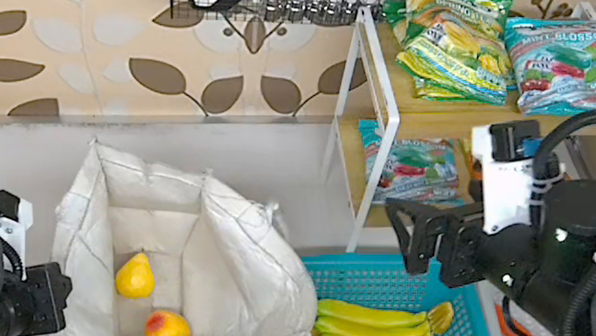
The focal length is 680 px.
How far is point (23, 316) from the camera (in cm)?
64.5
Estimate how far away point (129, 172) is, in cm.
82.0
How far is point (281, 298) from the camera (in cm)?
82.3
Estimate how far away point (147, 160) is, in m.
0.795
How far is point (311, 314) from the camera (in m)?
0.760
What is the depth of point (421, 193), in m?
0.887
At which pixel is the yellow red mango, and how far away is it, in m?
(168, 334), 0.897 m
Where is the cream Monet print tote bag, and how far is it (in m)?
(234, 263), 0.840 m
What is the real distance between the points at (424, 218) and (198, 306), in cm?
47.3
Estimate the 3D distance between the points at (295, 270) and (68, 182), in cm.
28.2
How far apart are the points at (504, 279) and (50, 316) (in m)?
0.412
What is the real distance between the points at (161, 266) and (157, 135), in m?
0.283
